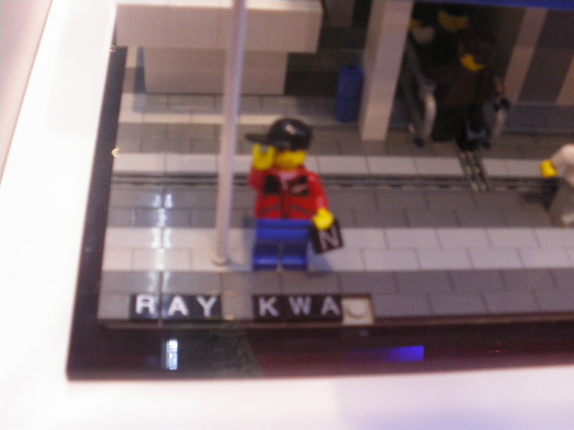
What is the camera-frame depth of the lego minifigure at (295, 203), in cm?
18.0
